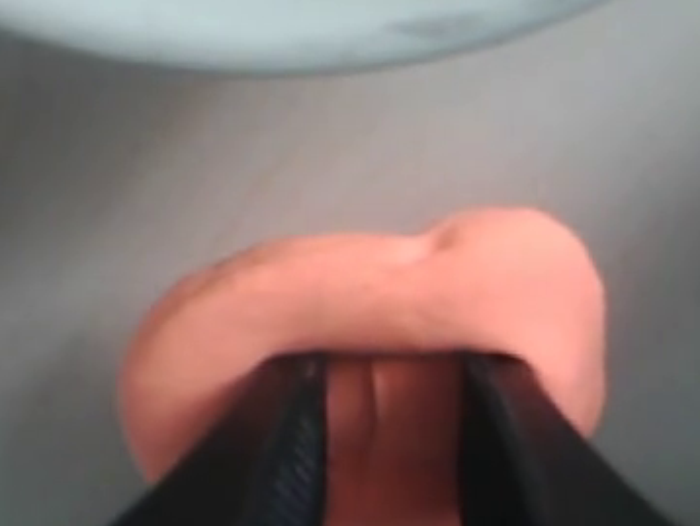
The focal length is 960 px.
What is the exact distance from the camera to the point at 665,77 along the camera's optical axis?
13.6 cm

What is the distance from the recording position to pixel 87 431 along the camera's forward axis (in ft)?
0.49

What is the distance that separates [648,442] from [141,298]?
0.08m

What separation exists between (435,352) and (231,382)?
0.077 feet

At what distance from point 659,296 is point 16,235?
95 mm

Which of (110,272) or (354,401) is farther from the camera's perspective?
(110,272)

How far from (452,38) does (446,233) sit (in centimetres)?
4.3

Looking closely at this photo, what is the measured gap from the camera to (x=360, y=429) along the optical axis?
4.63 inches

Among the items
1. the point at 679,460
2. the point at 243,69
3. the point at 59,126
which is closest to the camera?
the point at 243,69

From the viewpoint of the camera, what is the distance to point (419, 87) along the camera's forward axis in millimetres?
134

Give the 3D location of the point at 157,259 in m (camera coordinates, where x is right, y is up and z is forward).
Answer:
(-0.028, 0.001, 0.141)

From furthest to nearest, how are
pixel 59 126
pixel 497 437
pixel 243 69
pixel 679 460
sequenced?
1. pixel 679 460
2. pixel 59 126
3. pixel 497 437
4. pixel 243 69

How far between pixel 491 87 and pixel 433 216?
0.02m

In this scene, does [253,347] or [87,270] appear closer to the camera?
[253,347]

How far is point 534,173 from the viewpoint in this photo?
140mm

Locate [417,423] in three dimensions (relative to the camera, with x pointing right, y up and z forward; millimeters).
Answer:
(8, -19, 117)

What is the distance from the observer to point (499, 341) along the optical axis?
4.42 inches

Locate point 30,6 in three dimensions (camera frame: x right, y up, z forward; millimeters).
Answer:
(-24, 20, 74)

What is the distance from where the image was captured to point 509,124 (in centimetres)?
13.7

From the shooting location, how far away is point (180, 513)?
81mm

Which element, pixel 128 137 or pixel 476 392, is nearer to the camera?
pixel 476 392

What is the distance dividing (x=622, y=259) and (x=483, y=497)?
0.176ft

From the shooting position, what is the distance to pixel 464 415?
0.12 m
